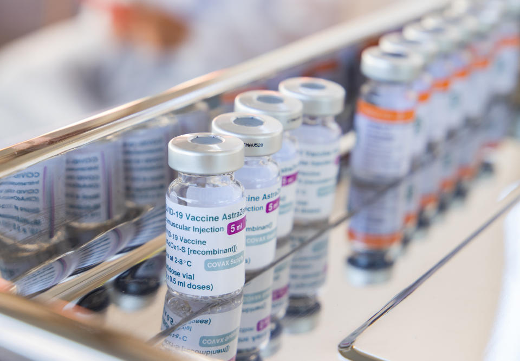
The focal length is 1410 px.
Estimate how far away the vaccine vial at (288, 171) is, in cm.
42.5
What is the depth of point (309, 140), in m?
0.444
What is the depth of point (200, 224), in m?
0.385
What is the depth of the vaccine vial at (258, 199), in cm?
40.7
